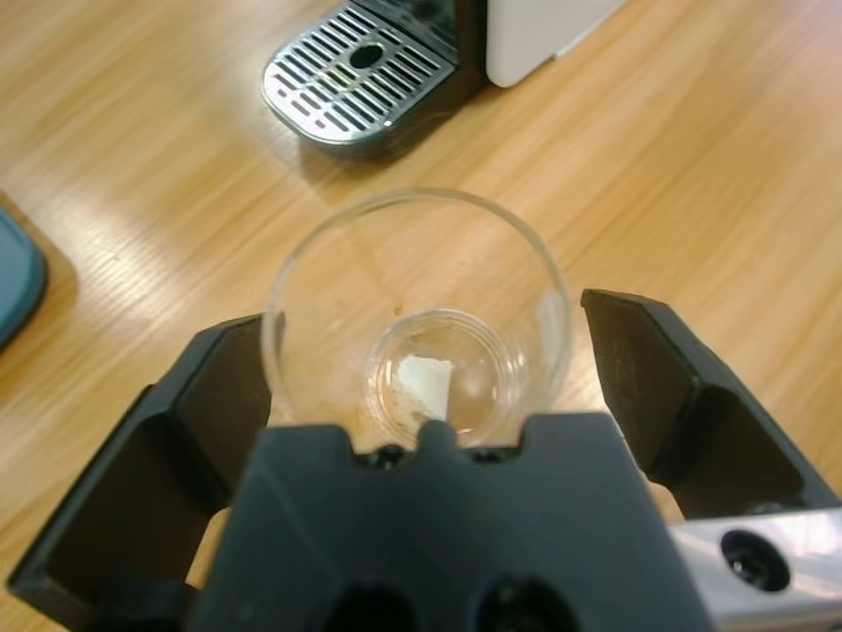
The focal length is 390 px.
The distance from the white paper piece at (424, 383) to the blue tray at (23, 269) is 22.9 centimetres.
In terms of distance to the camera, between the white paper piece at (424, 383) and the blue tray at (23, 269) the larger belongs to the blue tray.
